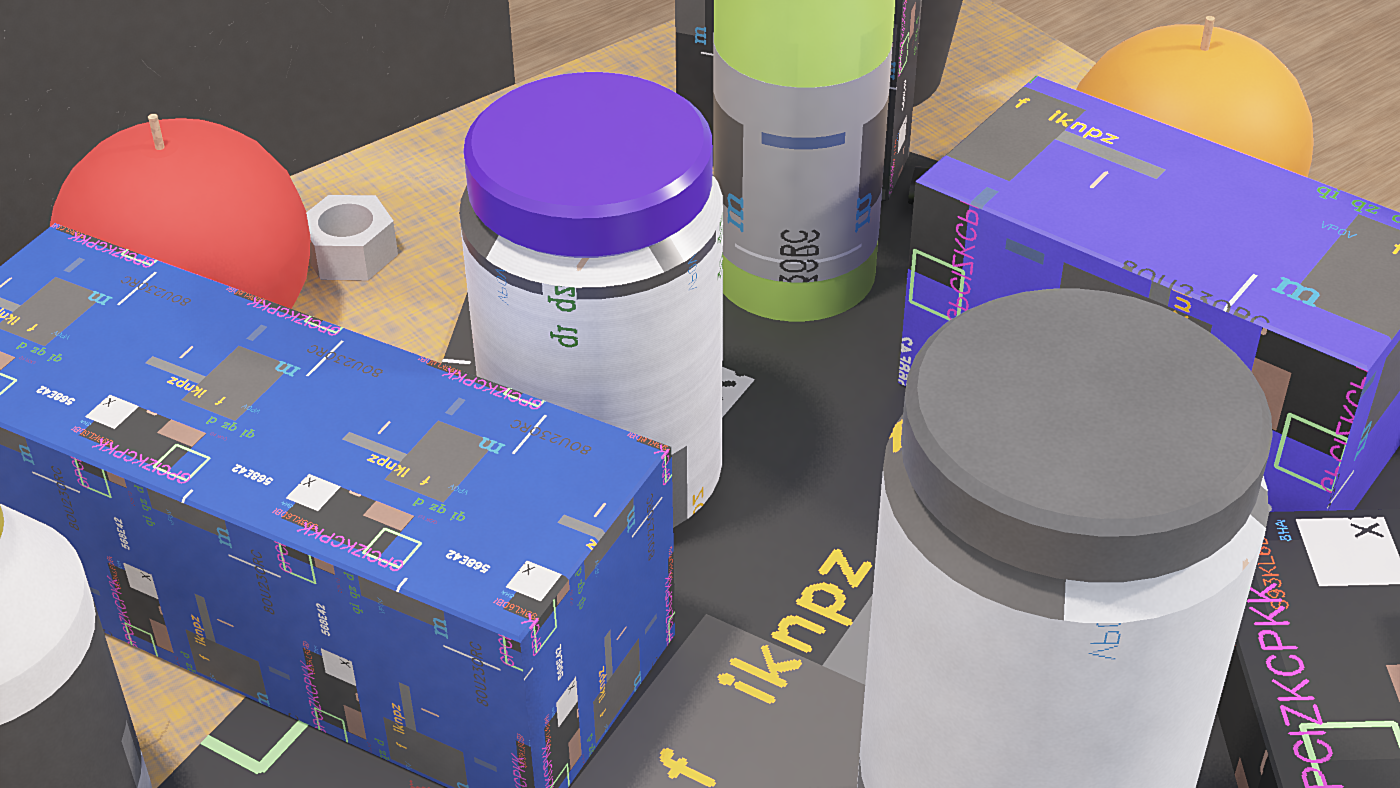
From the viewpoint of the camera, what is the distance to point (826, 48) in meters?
0.525

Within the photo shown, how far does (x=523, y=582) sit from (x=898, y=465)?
0.105 m

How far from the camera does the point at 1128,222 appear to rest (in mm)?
504

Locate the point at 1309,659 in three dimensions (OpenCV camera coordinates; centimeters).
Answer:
(14.2, 6.2, 45.7)

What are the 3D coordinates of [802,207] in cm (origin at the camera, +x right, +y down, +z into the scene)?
(2.9, -5.3, 56.0)

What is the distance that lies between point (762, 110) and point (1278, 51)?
1.429 metres

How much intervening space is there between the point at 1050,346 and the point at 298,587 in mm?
184

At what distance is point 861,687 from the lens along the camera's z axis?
19.09 inches

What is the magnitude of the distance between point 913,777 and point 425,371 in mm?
164

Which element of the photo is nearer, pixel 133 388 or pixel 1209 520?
pixel 1209 520

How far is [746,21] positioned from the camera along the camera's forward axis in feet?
1.729

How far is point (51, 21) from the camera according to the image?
900mm

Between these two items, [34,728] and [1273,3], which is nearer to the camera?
[34,728]

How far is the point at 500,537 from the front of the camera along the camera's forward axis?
43.0 cm

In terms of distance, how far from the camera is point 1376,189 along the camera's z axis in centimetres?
168.5

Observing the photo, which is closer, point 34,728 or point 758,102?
point 34,728

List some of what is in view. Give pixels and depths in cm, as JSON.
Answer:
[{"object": "nut", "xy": [350, 237], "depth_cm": 59.8}]

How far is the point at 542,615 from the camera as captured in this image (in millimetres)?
415
